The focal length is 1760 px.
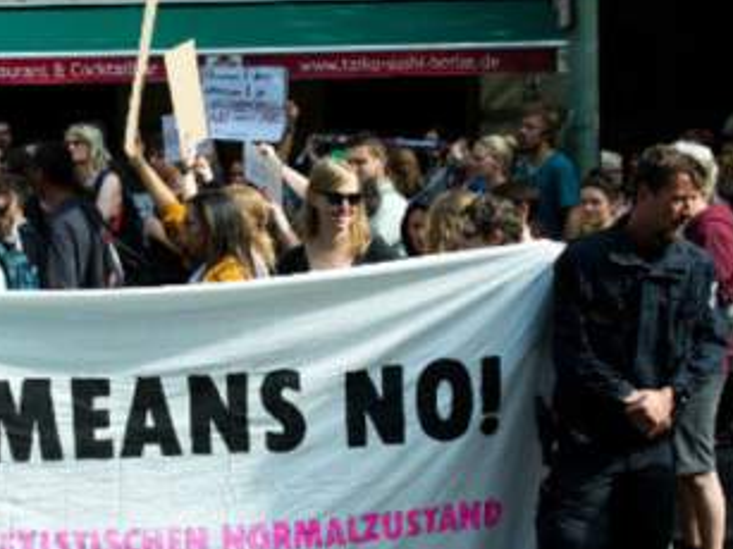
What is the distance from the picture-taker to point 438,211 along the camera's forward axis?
6801 mm

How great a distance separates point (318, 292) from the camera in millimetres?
6010

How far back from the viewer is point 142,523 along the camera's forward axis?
232 inches

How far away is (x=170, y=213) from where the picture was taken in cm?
856

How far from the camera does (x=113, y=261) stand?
8.47 meters

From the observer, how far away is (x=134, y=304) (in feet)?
19.3

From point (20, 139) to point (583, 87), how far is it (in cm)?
724

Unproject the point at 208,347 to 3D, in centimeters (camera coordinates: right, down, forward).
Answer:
(-54, 25, 595)

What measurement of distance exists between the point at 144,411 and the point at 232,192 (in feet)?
3.77

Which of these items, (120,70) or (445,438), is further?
(120,70)

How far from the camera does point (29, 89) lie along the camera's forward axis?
55.4ft

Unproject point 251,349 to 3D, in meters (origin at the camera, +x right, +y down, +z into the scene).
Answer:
(-0.39, 0.26, 5.97)

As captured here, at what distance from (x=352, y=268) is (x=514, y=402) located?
0.73 metres

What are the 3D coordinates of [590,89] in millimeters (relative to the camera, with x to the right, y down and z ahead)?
(1415, -1179, 11522)

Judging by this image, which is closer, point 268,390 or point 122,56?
point 268,390

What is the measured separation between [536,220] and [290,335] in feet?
16.9

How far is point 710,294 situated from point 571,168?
550 centimetres

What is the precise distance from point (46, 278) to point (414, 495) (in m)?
2.83

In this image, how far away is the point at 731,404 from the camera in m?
11.0

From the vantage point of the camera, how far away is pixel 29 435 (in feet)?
19.2
